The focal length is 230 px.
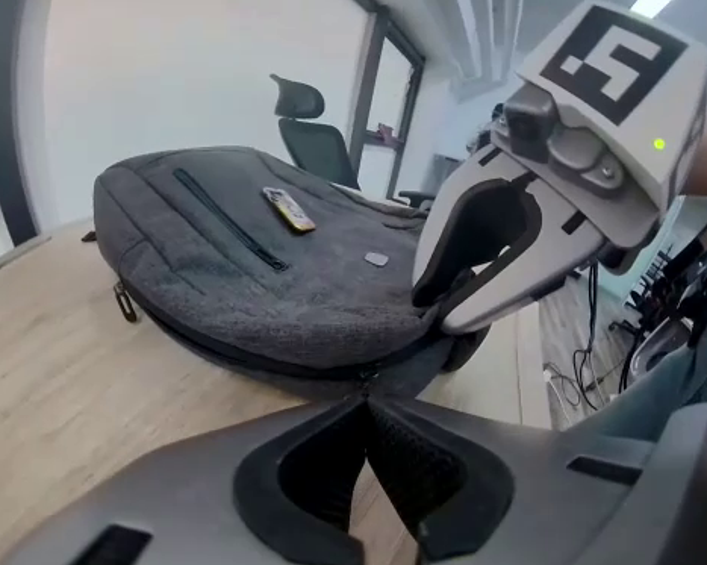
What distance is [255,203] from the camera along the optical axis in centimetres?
22.4

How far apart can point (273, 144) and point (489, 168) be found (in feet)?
3.481

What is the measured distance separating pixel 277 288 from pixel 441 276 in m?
0.116

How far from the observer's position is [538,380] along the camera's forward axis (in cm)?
16.3

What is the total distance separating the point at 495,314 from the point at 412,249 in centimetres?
15.4

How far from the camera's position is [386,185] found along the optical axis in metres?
2.196

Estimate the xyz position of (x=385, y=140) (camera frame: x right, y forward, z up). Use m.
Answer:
(0.253, 1.662, 1.150)

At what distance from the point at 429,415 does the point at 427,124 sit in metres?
2.396

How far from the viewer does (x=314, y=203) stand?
0.304 m

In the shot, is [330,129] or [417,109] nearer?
[330,129]

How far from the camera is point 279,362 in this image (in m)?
0.113

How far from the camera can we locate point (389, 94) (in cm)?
147.7

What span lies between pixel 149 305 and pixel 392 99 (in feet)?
6.931

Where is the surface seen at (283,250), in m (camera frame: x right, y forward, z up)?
(-0.066, 0.211, 0.030)

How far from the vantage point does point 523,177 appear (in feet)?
0.331

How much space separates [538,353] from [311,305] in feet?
0.751

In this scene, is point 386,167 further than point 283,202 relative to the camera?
Yes

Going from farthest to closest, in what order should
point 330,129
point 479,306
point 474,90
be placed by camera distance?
1. point 474,90
2. point 330,129
3. point 479,306

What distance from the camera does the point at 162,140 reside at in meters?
0.539

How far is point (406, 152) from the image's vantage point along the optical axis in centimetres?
201.1

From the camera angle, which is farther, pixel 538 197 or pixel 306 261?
pixel 306 261

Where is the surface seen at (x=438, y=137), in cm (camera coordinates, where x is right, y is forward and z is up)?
(84.1, 198.3, 145.7)

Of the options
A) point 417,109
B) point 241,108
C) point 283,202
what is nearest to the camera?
point 283,202
